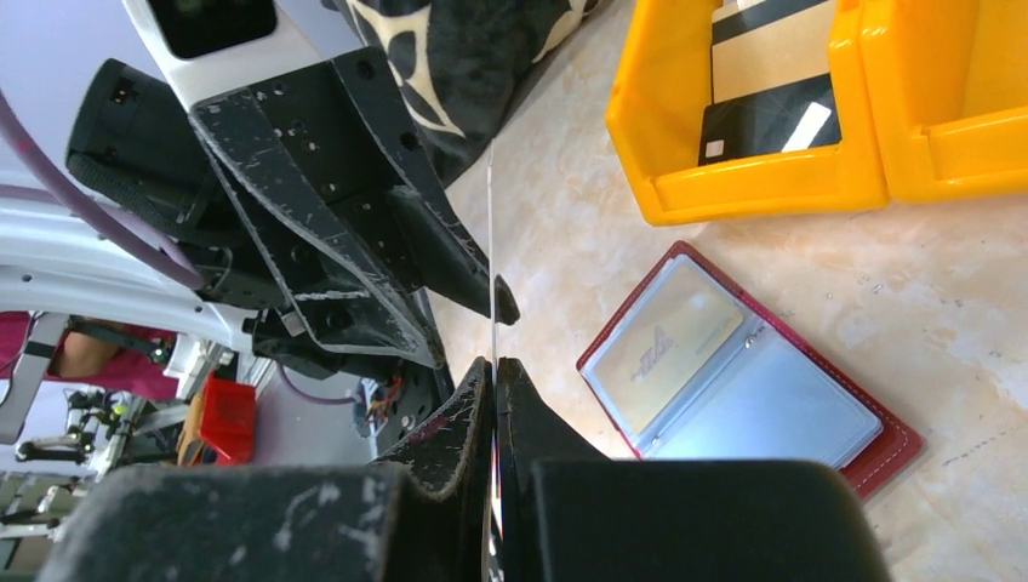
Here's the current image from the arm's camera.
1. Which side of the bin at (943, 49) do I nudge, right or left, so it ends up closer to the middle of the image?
right
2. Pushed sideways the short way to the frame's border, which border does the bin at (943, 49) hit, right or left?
right
